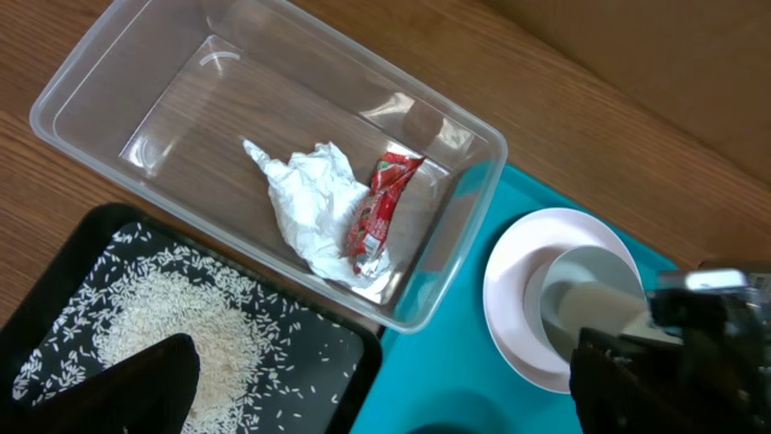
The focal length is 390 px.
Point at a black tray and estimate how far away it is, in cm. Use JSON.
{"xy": [70, 270], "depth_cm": 32.4}
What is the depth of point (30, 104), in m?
0.351
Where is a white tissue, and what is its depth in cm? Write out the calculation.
Position in the image: (317, 193)
Edge pixels: (279, 224), (366, 187)
Apparent span = √((366 - 279)² + (224 - 187)²) = 95 px
Actual span ≈ 9.0 cm
Distance from the camera = focal length · actual span / apparent span = 390 · 9.0 / 95 = 36.9 cm
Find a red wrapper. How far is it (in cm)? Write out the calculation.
Position in the image: (398, 166)
Edge pixels: (361, 203), (391, 216)
Apparent span = √((391 - 361)² + (216 - 203)²) = 33 px
Actual span ≈ 3.1 cm
Distance from the camera = focal length · actual span / apparent span = 390 · 3.1 / 33 = 36.6 cm
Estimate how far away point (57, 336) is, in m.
0.325
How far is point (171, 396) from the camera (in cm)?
8.4
